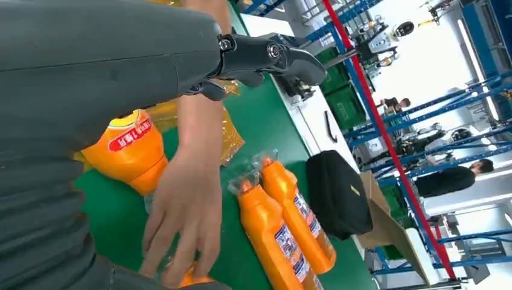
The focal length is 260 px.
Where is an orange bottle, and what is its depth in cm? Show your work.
Position in the image: (137, 136)
Edge pixels: (111, 177), (157, 130)
Apparent span = √((157 − 111)² + (177 − 130)²) = 66 px
True span ≈ 7.1 cm
Depth = focal length × true span / apparent span = 260 × 7.1 / 66 = 28.0 cm
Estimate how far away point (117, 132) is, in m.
0.266
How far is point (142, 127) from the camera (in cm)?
28.4
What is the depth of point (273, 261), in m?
0.422
